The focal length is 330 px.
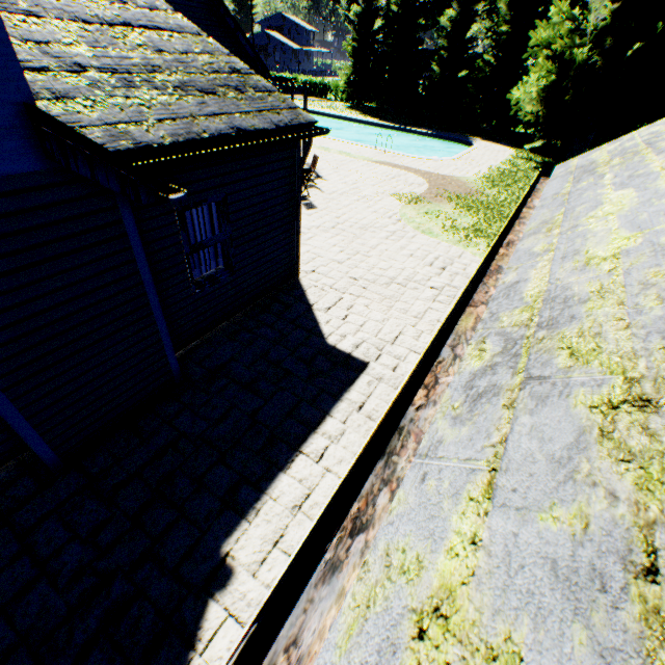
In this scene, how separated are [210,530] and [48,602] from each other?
5.27 ft

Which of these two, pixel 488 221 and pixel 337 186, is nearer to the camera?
pixel 488 221

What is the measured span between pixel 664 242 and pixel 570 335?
86 cm

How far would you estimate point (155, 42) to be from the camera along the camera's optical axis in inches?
186

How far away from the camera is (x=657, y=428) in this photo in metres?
0.87

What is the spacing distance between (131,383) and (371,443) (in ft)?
15.4

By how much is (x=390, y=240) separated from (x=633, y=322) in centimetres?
1011

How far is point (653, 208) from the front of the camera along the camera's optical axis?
209 centimetres

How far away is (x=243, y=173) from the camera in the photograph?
19.2ft

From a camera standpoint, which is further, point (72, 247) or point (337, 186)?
point (337, 186)

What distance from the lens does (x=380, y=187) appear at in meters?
15.3

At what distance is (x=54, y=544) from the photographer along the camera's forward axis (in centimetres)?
379

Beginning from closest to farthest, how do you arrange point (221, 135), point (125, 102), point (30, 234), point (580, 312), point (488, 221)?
point (580, 312) → point (30, 234) → point (125, 102) → point (221, 135) → point (488, 221)

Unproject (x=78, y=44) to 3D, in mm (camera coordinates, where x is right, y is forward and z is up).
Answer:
(-3046, 3986, 3457)

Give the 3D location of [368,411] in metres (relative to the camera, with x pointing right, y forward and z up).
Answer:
(0.60, 5.58, -1.33)

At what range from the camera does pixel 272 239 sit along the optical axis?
23.9 ft

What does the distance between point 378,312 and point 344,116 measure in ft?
100

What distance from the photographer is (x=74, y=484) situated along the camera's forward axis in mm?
4301

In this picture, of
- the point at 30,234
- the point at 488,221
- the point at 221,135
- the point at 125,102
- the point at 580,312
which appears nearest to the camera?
the point at 580,312

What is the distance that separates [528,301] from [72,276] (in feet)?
14.2

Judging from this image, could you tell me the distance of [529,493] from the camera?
2.89 feet

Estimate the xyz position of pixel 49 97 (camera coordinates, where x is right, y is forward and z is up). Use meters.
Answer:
(-3.04, 3.56, 2.52)

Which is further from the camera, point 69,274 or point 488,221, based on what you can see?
point 488,221
